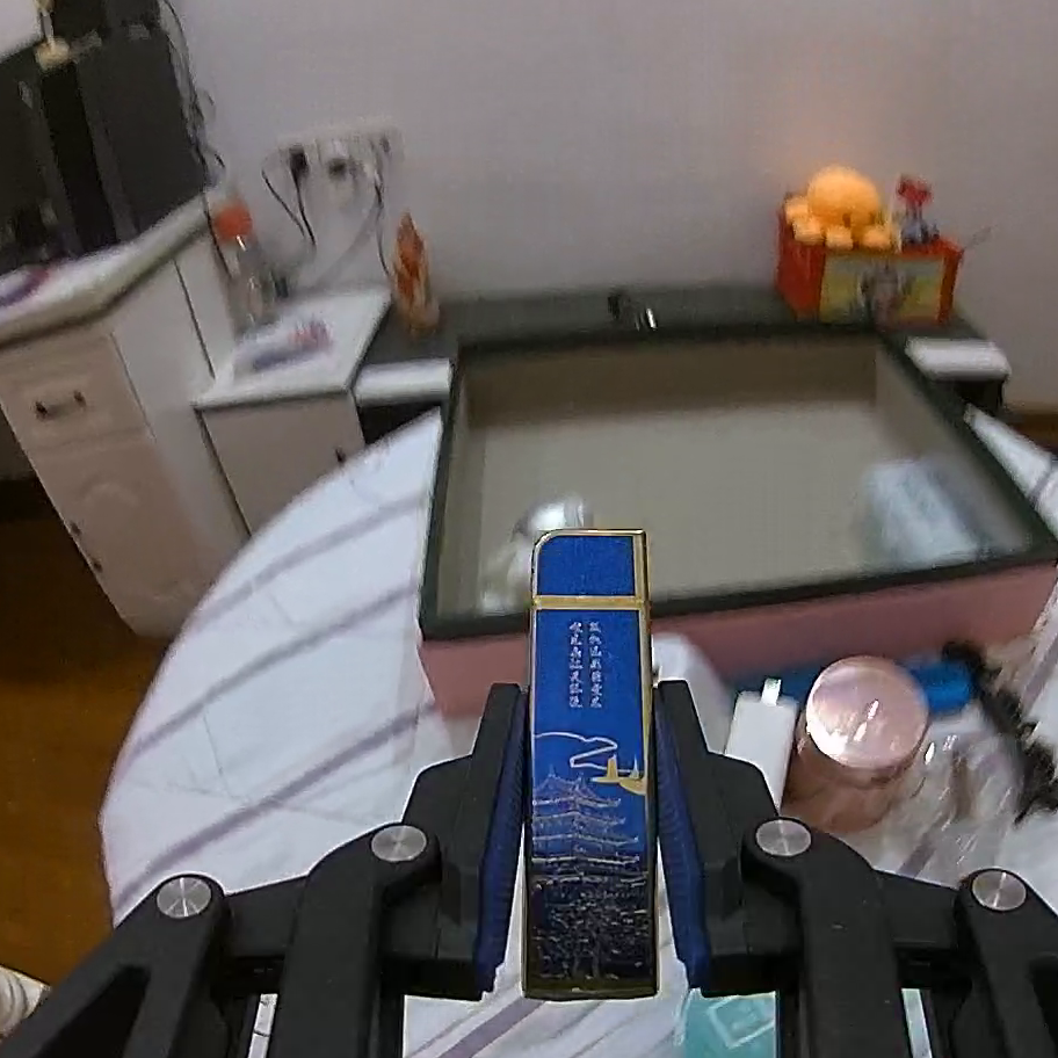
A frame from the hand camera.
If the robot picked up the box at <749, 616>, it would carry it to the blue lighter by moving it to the left in the frame.
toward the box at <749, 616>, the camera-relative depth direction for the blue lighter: farther
